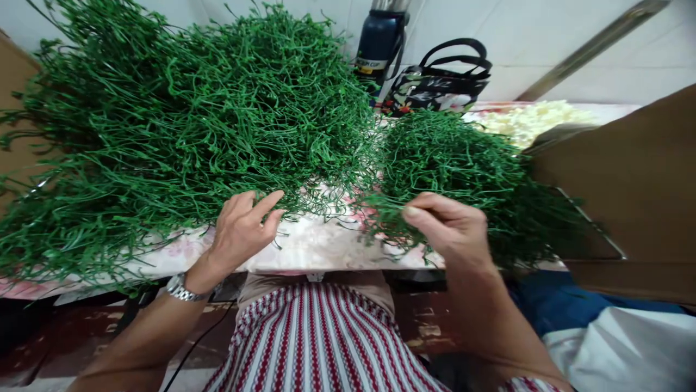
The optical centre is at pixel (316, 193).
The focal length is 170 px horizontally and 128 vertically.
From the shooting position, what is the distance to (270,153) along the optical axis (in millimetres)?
336

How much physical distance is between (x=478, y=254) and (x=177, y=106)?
490 mm

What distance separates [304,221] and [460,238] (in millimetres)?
228

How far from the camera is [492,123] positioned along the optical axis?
0.48 m

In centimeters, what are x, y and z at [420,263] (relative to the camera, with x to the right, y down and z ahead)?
(17.4, 15.6, 28.6)

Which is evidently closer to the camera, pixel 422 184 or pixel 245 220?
pixel 245 220

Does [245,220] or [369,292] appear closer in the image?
[245,220]

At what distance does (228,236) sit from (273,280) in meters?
0.32

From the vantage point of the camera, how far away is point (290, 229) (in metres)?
0.32

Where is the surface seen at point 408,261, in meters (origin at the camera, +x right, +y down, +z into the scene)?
(0.155, 0.152, 0.288)

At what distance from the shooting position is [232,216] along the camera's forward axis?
21.3 cm

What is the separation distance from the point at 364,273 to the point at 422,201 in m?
0.36

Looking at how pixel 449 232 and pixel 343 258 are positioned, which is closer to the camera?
pixel 449 232

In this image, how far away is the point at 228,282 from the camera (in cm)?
92.7

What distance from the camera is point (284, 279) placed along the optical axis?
42.7 centimetres

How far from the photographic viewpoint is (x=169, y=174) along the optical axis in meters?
0.30

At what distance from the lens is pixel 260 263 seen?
0.28 m

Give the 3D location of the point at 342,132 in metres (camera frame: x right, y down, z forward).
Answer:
(0.049, -0.151, 0.321)

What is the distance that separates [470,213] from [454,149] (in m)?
0.18

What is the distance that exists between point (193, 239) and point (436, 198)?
1.239 ft

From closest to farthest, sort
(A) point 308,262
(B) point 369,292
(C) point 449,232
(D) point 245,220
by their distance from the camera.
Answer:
(C) point 449,232, (D) point 245,220, (A) point 308,262, (B) point 369,292

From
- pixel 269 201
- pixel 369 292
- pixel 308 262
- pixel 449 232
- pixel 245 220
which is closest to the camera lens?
pixel 449 232

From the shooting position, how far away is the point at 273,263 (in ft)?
0.92
